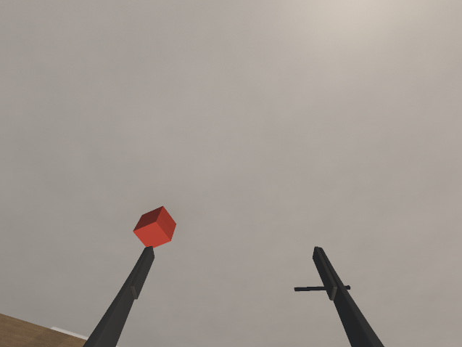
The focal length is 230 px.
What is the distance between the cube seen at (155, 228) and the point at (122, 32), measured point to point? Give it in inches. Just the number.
6.2
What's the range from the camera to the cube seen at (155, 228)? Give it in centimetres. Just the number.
20.6
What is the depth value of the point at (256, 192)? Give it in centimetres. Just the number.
22.1
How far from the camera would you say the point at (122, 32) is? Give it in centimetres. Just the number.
16.1
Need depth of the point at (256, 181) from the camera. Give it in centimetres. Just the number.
21.5
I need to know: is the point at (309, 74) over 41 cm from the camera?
No
